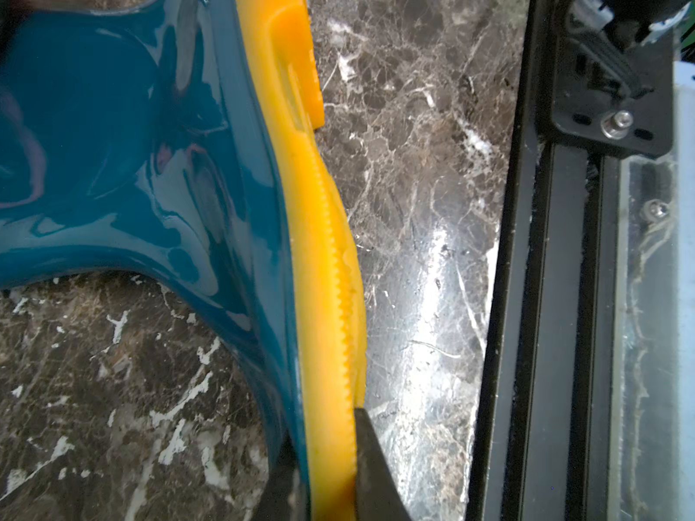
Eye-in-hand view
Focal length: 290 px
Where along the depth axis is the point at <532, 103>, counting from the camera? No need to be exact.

The point at <532, 103> has a depth from the camera of 188mm.

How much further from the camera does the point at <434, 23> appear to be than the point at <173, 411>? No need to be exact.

The additional distance from the camera to the point at <434, 23>, beyond the point at <173, 411>, is 59mm.

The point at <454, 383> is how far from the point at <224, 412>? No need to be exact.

A string stretched from the point at <224, 412> to the point at <454, 383> would measure 115mm.

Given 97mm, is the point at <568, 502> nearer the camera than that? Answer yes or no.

No.

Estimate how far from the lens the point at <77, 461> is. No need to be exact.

From the viewpoint of this photo, the point at <77, 461> is 127mm away.

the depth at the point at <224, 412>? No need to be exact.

The estimated depth of the point at <224, 412> from the camera is 138mm.

